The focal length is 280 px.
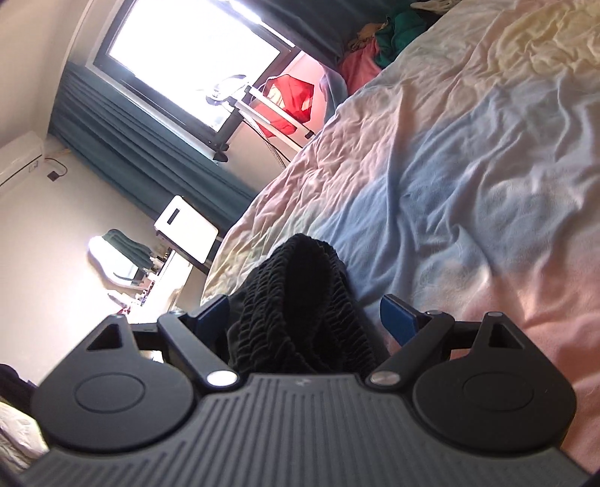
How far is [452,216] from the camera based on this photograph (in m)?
0.227

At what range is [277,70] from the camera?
158.3 centimetres

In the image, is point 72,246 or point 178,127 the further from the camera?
point 178,127

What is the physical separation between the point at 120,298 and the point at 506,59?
1.810m

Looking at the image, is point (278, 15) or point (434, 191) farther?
point (278, 15)

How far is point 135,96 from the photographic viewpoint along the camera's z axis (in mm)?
1614

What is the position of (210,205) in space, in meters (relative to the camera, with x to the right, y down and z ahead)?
(-0.691, -0.207, 1.958)

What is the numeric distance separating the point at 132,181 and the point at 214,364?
2309 mm

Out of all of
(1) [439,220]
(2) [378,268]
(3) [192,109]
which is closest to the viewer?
(1) [439,220]

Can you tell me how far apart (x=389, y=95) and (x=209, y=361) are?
22.49 inches

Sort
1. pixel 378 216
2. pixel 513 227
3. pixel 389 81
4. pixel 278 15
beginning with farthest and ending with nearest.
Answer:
pixel 278 15, pixel 389 81, pixel 378 216, pixel 513 227

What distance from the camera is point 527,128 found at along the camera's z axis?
0.190 meters

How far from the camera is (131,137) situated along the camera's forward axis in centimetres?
165.9

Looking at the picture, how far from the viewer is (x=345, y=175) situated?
1.600ft

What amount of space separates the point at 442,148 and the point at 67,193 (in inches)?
93.01

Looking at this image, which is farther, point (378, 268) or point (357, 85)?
point (357, 85)

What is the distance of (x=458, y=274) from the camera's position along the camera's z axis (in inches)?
7.65

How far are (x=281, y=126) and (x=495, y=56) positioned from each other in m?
1.227

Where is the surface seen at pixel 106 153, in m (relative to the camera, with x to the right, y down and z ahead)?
(-1.592, -0.647, 1.758)

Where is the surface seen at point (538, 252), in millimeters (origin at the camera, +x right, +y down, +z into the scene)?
(156, 12, 138)

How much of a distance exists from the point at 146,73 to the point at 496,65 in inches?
85.45

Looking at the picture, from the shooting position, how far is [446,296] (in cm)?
19.4

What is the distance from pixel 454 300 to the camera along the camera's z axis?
0.184 m
